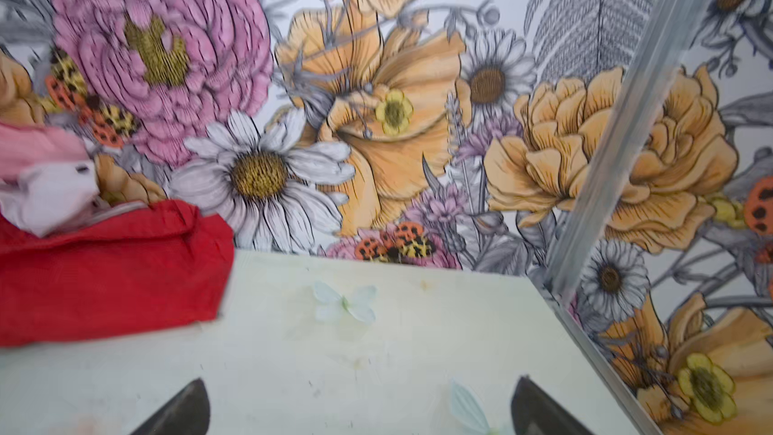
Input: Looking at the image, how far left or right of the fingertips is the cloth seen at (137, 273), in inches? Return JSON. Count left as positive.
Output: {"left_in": 11.7}
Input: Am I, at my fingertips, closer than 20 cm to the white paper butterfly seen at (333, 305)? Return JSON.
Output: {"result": false}
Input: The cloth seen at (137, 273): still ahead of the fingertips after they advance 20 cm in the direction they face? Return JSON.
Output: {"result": true}
